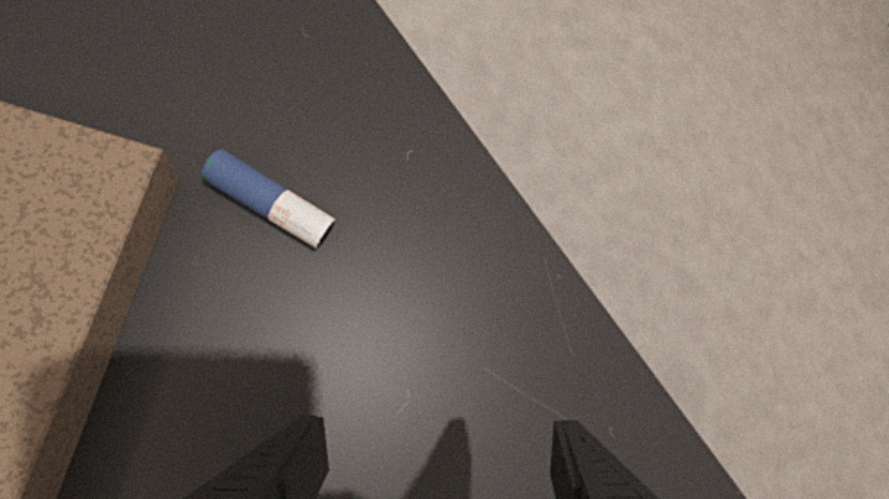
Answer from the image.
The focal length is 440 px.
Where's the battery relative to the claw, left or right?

Left

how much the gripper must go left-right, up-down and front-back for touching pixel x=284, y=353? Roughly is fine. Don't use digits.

Left by seven centimetres, up by zero centimetres and forward by six centimetres

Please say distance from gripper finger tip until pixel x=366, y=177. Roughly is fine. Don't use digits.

Thirteen centimetres

